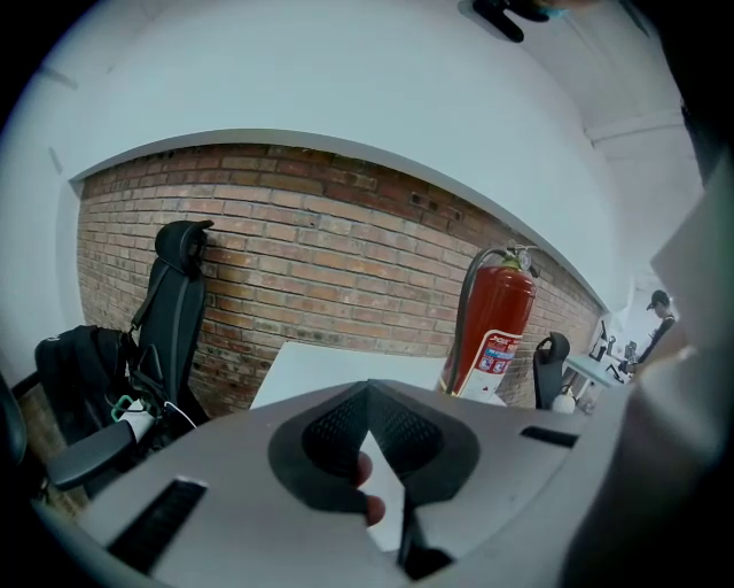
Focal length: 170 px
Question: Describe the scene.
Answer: A fisheye view shows a room with a brick wall below a white upper wall, and a red fire extinguisher standing on a white table. A black office chair with a headrest is on the left, and a person in a dark cap is in the background on the right. The gripper's jaws are in the foreground, with fingertips visible between them.

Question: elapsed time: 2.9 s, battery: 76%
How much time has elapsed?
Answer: The elapsed time is 2.9 s.

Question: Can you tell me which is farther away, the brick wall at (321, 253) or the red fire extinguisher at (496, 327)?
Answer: brick wall

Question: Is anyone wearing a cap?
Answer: Yes, the person in the background on the right is wearing a dark cap.

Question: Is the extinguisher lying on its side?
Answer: No, the extinguisher is standing upright.

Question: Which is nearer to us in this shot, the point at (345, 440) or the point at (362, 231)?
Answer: point at (345, 440)

